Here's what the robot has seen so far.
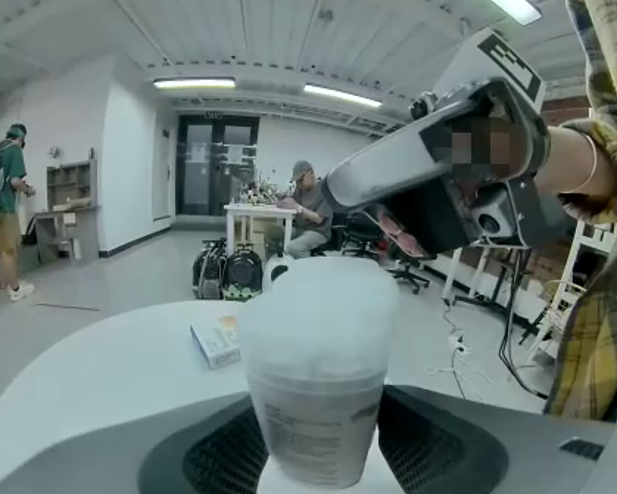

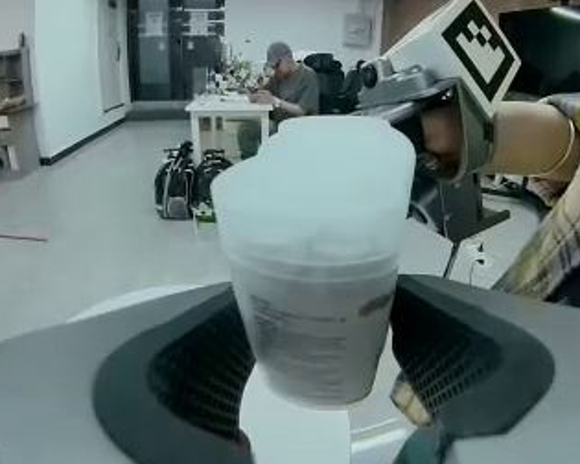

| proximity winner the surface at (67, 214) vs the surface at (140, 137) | surface at (67, 214) |
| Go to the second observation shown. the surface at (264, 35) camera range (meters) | 3.86 |
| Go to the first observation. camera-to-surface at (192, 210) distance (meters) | 4.77 |
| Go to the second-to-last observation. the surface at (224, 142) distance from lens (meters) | 4.57 |
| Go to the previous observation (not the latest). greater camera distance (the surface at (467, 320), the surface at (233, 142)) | surface at (233, 142) |
